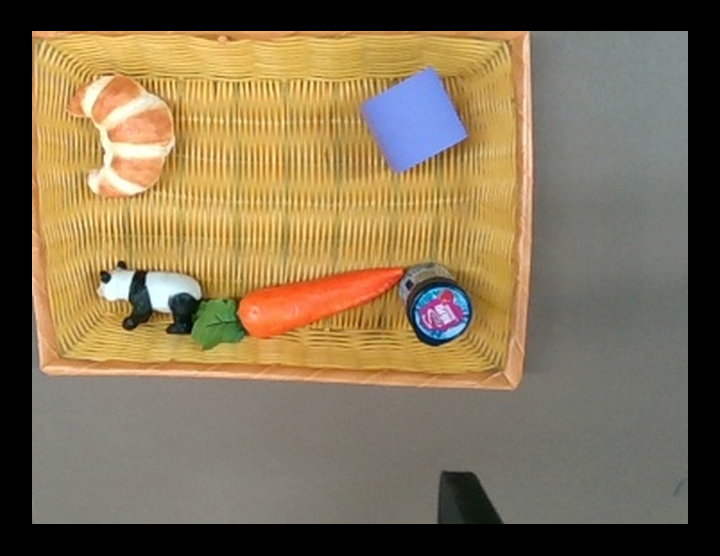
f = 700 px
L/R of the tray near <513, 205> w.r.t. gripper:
Right.
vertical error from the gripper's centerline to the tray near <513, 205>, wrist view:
6.4 centimetres up.
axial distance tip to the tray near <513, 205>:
38.0 centimetres.
